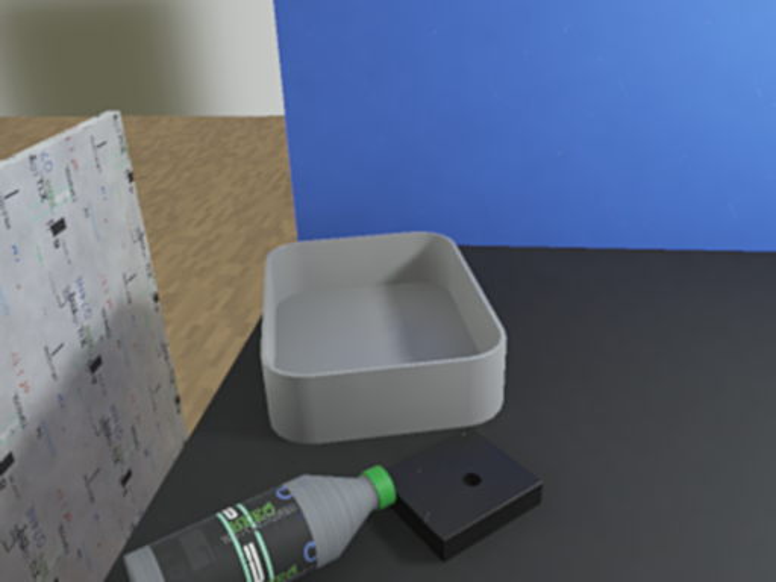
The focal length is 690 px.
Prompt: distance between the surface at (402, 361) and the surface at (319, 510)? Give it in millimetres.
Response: About 275 millimetres.

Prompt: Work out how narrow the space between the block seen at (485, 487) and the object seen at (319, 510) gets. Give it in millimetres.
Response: About 7 millimetres.

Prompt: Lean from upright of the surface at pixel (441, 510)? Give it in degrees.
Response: About 90 degrees.

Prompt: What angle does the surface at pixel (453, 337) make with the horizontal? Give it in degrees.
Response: About 0 degrees.

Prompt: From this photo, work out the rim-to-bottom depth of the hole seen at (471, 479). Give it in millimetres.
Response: About 7 millimetres.

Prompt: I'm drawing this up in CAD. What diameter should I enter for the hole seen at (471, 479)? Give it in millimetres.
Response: About 15 millimetres.

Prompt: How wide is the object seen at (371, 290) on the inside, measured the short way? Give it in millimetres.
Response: About 217 millimetres.

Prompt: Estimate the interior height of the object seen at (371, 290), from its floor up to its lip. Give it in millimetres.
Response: About 68 millimetres.

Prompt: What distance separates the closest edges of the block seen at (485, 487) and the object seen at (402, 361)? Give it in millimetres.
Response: About 28 millimetres.

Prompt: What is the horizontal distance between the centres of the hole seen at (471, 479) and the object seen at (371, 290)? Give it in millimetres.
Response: About 247 millimetres.

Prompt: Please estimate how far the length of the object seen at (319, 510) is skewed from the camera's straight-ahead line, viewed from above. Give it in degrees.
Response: About 58 degrees.

